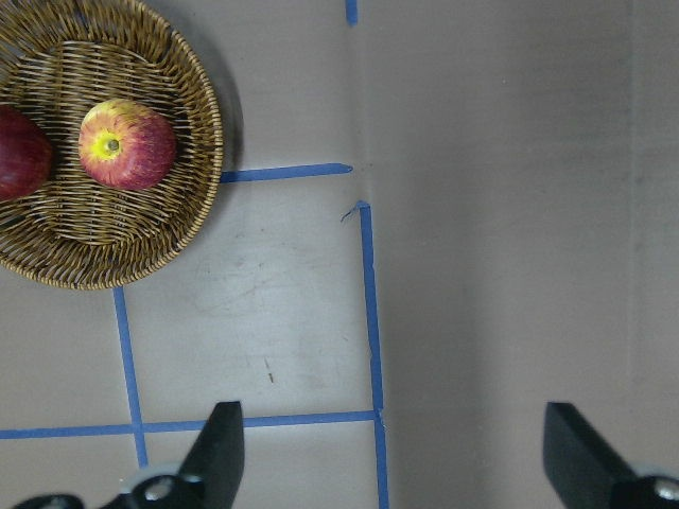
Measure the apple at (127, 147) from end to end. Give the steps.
Actual span ≈ 7.0 cm
Edges: (127, 100), (127, 189)
Apparent span = 189 - 100 = 89 px
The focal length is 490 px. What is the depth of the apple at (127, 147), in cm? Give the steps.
Depth = focal length * actual span / apparent span = 490 * 7.0 / 89 = 38.5 cm
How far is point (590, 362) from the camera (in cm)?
45.6
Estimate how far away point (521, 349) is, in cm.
45.6
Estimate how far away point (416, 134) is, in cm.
43.3
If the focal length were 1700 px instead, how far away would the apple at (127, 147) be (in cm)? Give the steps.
Depth = focal length * actual span / apparent span = 1700 * 7.0 / 89 = 133.7 cm
